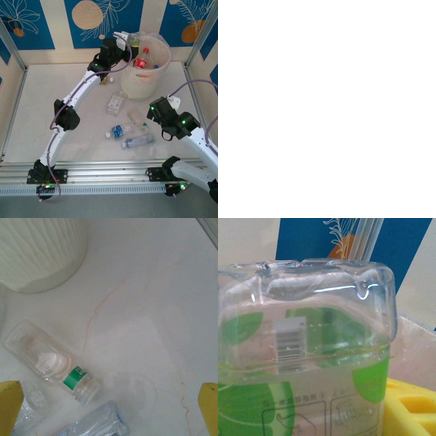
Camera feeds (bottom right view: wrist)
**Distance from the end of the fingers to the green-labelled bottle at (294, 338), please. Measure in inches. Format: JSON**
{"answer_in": 1.6}

